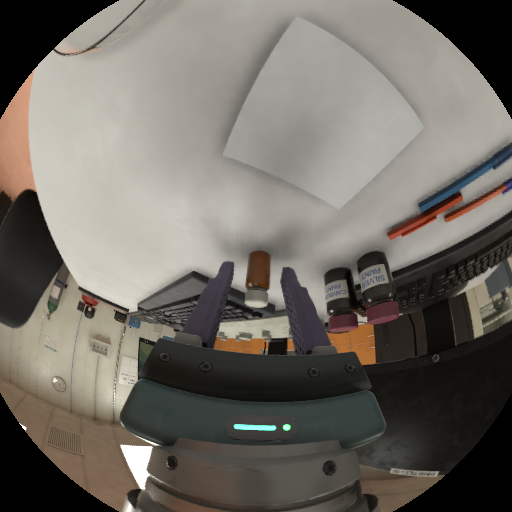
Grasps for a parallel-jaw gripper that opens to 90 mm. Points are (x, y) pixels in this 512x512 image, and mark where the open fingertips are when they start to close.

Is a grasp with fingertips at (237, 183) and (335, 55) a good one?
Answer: No

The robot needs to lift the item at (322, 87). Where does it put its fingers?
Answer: [[271, 178], [386, 71]]

